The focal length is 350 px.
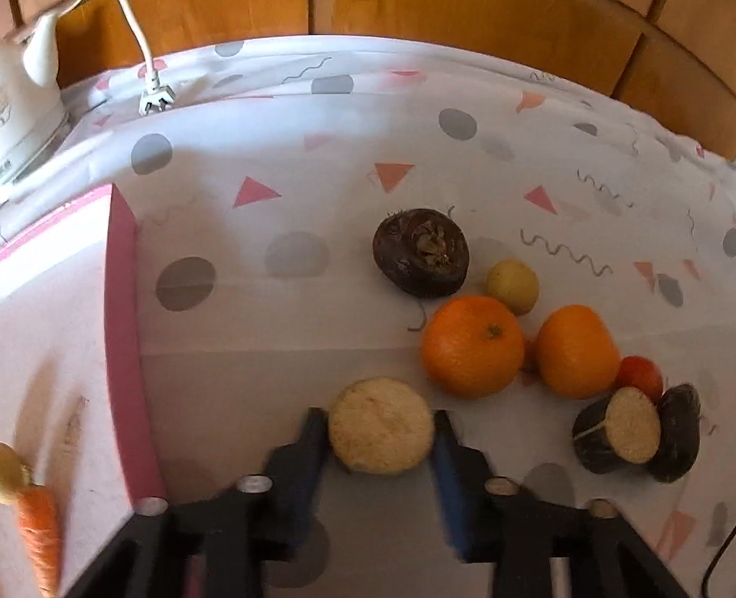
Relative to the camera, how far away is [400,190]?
196 mm

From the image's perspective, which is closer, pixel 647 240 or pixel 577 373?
pixel 577 373

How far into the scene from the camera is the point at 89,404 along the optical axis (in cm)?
10.9

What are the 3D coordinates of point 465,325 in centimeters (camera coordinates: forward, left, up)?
(11.4, -3.3, -0.9)

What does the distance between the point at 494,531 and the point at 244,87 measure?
0.336 metres

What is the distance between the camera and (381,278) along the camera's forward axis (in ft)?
0.522

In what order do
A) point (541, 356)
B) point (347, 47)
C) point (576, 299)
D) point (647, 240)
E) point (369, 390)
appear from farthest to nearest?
point (347, 47) > point (647, 240) > point (576, 299) > point (541, 356) > point (369, 390)

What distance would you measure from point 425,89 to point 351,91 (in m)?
0.056

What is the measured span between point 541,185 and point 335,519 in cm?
24.0

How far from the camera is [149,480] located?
0.088 m

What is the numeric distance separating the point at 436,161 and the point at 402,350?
0.452 feet

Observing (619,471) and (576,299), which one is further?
(576,299)

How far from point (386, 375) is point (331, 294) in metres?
0.043

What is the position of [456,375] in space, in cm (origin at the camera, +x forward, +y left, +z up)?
(11.4, -3.0, -2.6)

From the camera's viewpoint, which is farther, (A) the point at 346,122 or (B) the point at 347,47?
(B) the point at 347,47

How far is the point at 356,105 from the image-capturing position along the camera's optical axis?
0.728ft

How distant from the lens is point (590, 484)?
11.2 centimetres

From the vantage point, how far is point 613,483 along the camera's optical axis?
0.112 m

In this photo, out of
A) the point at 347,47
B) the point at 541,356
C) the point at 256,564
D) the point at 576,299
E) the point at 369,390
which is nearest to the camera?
the point at 256,564

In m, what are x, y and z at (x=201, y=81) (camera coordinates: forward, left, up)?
(0.270, 0.166, 0.221)

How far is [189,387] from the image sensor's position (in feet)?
0.397

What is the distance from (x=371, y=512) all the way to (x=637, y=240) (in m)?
0.259

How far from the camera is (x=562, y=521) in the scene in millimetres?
57
